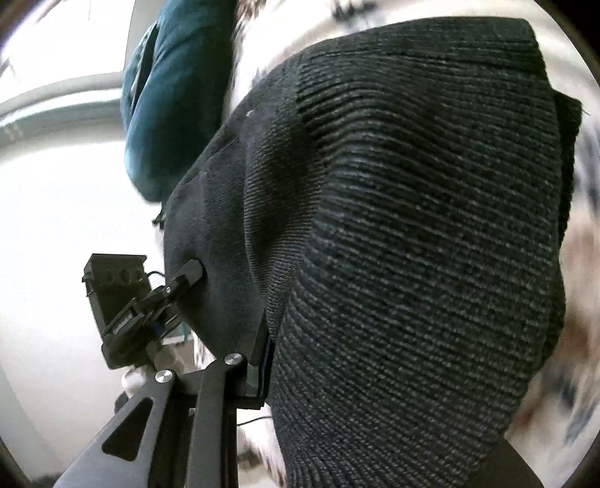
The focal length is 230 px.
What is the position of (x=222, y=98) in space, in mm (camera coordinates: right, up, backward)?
(-156, 318, -375)

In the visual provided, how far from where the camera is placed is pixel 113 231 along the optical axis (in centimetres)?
152.4

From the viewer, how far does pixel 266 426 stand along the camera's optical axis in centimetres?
39.5

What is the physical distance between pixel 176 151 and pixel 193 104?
9.5 cm

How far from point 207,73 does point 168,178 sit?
22.8 cm

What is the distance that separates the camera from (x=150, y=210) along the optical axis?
1.717 metres

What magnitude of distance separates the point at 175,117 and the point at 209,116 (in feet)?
0.227

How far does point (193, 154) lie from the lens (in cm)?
37.7

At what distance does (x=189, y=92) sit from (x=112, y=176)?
6.338 ft

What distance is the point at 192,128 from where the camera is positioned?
1.146 feet

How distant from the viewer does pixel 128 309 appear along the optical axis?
6.76 inches

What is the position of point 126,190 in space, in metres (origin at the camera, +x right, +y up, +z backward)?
(-1.536, 0.566, -1.571)

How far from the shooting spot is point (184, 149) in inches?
14.30

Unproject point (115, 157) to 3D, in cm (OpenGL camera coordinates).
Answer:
(-168.3, 89.4, -147.4)

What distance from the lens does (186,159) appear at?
1.239 ft

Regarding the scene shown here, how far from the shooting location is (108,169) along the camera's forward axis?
145.3cm
